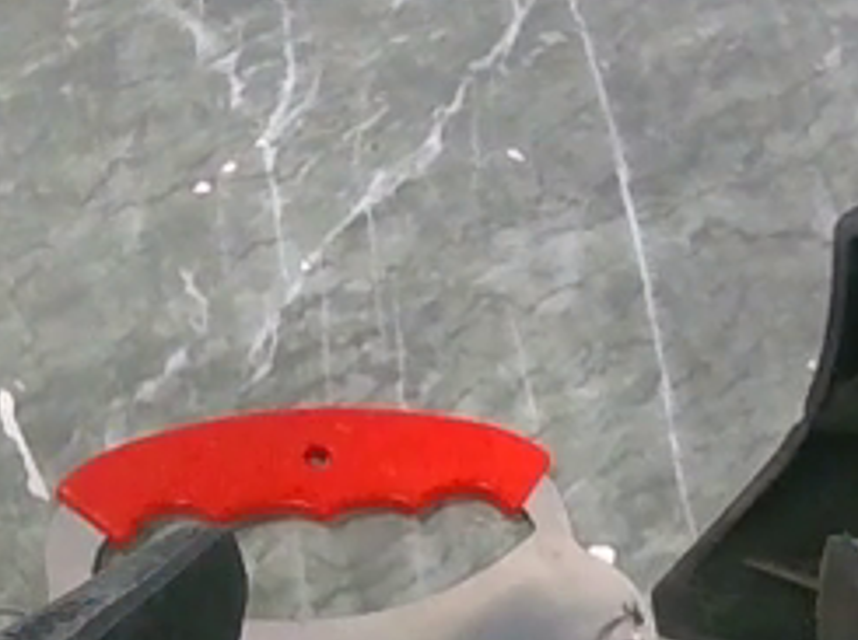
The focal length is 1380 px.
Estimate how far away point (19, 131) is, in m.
0.359
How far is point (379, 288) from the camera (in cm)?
36.9
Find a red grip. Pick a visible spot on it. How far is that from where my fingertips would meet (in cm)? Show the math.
Where the fingertips would meet: at (592, 577), depth ≈ 14.9 cm
Red grip: at (309, 463), depth ≈ 33.4 cm
Forward = object depth − fingertip depth = 33.4 − 14.9 = 18.5 cm
Right of the fingertips ≈ -6.7 cm
Down from the fingertips ≈ -0.4 cm
Distance = √(forward² + right² + down²) = √(18.5² + (-6.7)² + (-0.4)²) = 19.7 cm
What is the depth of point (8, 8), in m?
0.379
